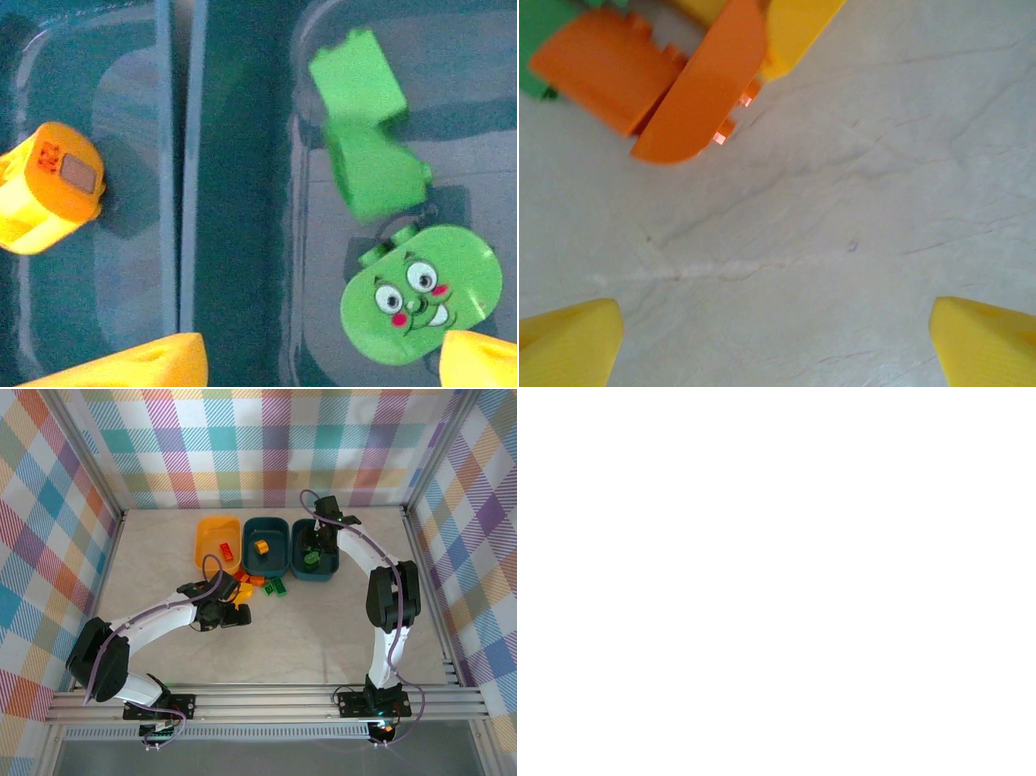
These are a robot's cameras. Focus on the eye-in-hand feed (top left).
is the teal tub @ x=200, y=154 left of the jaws yep
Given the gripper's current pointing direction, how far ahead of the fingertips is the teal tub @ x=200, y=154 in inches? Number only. 2.7
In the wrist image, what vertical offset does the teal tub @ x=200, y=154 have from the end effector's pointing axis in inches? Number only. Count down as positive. -0.9
